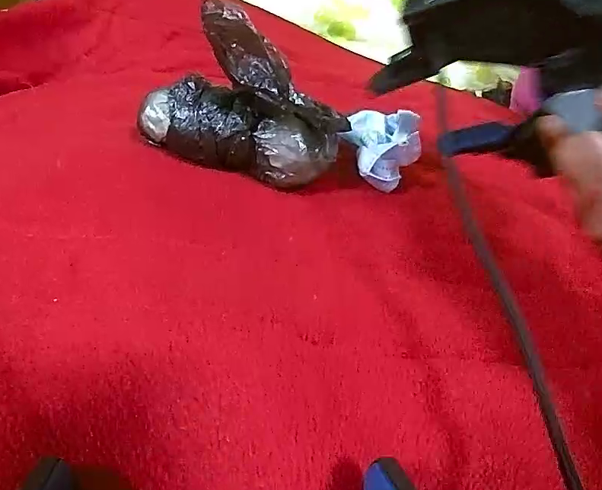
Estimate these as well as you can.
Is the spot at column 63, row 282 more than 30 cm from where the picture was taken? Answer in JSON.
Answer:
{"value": false}
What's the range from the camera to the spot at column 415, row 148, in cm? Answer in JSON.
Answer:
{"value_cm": 28.8}
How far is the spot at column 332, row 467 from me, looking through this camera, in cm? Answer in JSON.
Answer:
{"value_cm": 12.3}
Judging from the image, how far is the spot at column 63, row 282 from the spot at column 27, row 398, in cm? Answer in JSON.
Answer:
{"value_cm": 5.6}
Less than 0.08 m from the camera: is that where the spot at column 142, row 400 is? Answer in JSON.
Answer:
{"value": false}
